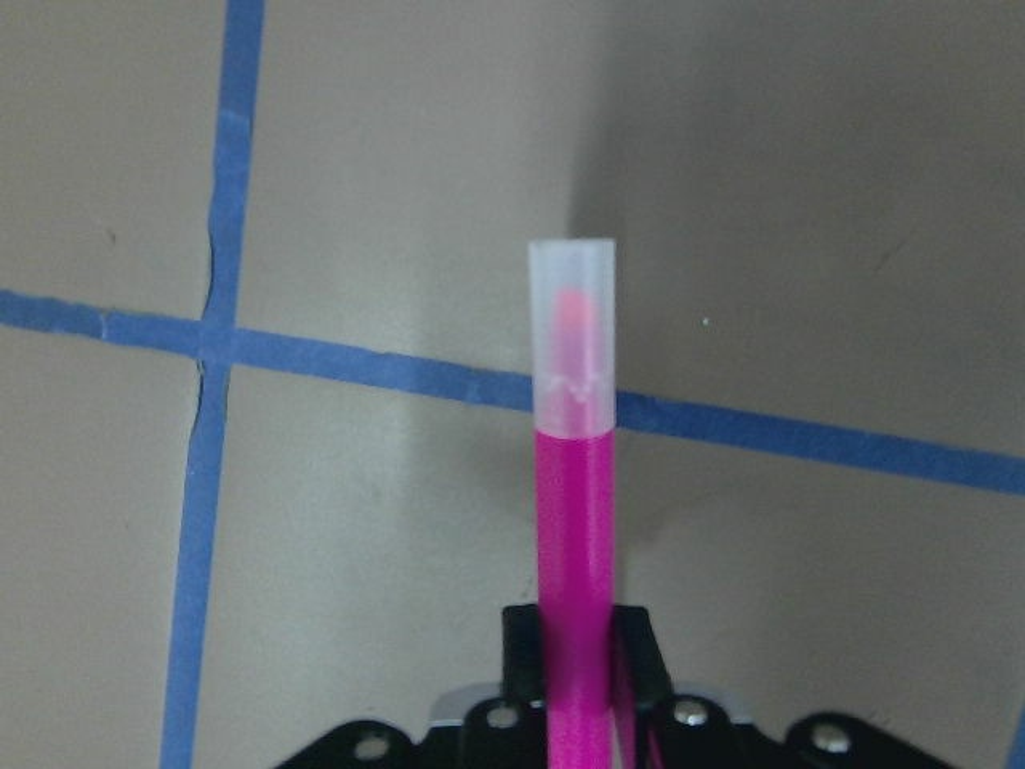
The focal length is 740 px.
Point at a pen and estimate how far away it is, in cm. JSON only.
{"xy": [570, 271], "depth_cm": 14.6}
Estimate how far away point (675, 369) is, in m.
0.20
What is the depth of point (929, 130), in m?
0.18
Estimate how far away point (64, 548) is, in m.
0.21
